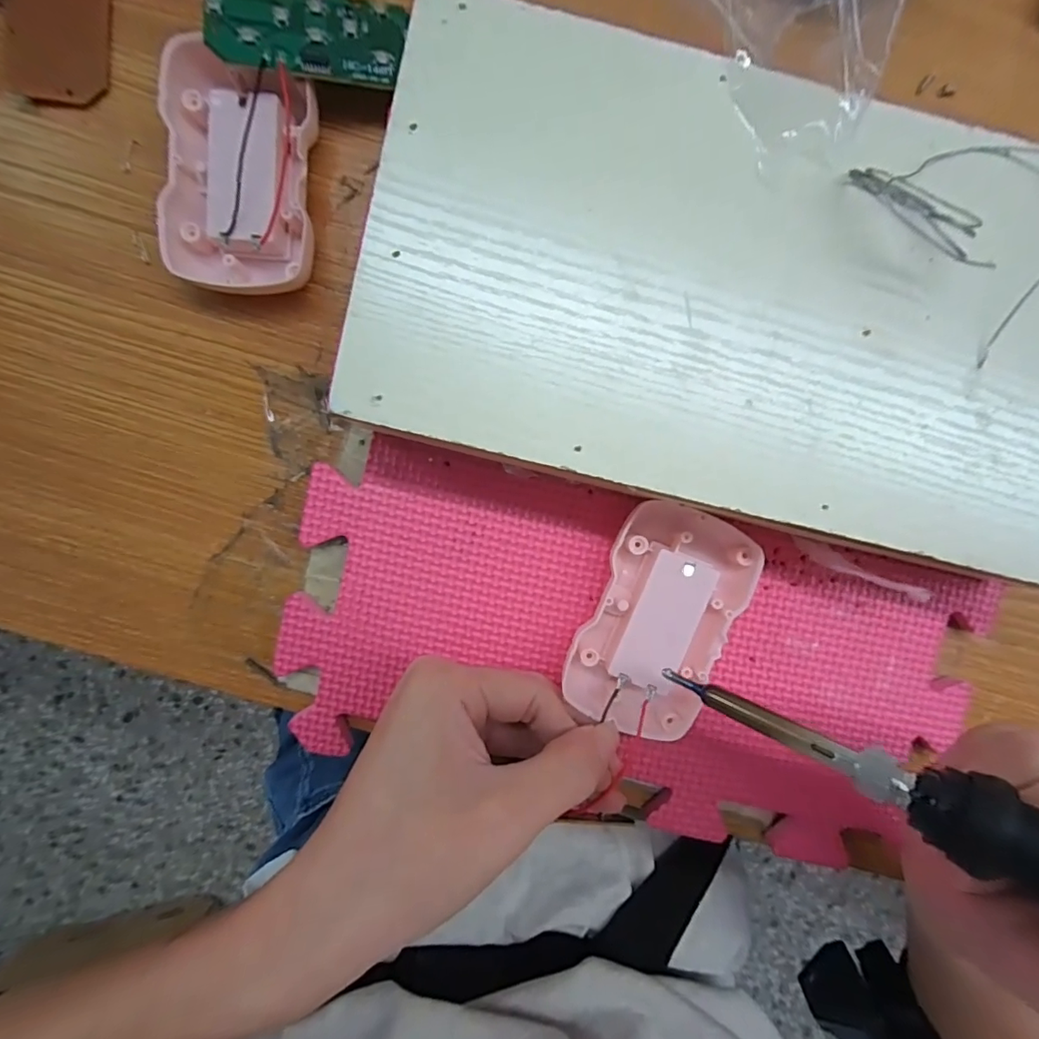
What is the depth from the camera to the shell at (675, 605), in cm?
19.5
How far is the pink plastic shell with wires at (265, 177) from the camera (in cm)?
18.9
